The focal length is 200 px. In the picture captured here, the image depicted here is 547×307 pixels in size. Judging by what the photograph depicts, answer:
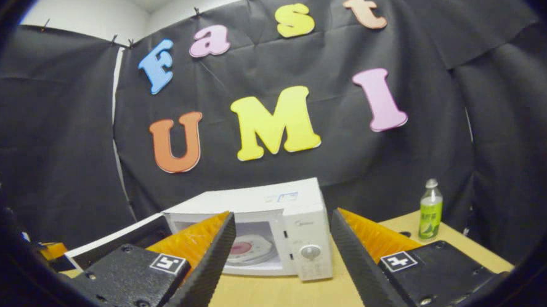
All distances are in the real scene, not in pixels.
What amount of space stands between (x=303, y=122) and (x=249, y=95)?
27.5 cm

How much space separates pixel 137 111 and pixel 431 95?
145.1 cm

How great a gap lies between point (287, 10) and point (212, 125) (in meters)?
0.76

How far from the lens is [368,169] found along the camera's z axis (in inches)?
27.91

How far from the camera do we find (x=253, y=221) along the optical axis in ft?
1.33

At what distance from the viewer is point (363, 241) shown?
0.325 feet

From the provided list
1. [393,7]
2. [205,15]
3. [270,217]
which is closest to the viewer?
[270,217]

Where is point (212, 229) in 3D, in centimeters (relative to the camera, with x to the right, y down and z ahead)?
(-4.0, 5.9, 12.0)

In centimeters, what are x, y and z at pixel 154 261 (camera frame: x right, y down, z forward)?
(-5.4, 5.8, 6.6)

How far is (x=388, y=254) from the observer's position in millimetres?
79

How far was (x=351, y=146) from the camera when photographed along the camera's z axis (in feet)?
2.36

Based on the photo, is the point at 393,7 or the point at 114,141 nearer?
the point at 393,7

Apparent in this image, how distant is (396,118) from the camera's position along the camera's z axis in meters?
0.67

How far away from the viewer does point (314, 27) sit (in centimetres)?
73.7

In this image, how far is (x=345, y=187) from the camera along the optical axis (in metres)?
0.73

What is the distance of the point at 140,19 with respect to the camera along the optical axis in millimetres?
1204

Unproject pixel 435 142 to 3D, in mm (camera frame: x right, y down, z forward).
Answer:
(684, -33, 632)

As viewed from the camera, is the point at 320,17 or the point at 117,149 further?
the point at 117,149

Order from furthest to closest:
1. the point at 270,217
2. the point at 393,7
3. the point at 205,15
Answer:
1. the point at 205,15
2. the point at 393,7
3. the point at 270,217

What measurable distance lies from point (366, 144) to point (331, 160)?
0.502 ft

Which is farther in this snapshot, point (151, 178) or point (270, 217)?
point (151, 178)

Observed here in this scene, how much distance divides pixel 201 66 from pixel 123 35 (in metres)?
1.20

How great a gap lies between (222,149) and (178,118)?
0.28 m
